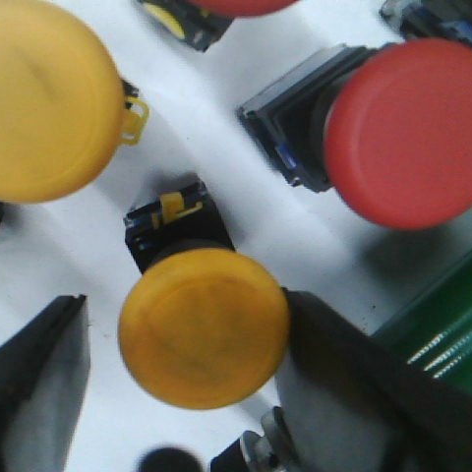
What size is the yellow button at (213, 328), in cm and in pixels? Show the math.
Physical size: about 3.8 cm
Opposite edges: (119, 328), (288, 328)
Size in pixels = 288 - 119 = 169 px
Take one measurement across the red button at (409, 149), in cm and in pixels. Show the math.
Physical size: about 3.7 cm
Opposite edges: (409, 43), (409, 228)
Size in pixels = 228 - 43 = 185 px
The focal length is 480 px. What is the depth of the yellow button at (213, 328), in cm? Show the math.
Distance from the camera = focal length * physical size / size in pixels = 480 * 3.8 / 169 = 10.8 cm
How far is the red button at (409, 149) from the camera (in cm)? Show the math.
Distance from the camera = focal length * physical size / size in pixels = 480 * 3.7 / 185 = 9.6 cm
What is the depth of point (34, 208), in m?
0.171
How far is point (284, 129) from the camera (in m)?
0.132
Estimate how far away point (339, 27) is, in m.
0.162
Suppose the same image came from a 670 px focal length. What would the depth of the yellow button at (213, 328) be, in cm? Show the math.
Distance from the camera = focal length * physical size / size in pixels = 670 * 3.8 / 169 = 15.1 cm
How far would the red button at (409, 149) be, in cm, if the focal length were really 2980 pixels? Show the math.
Distance from the camera = focal length * physical size / size in pixels = 2980 * 3.7 / 185 = 59.6 cm
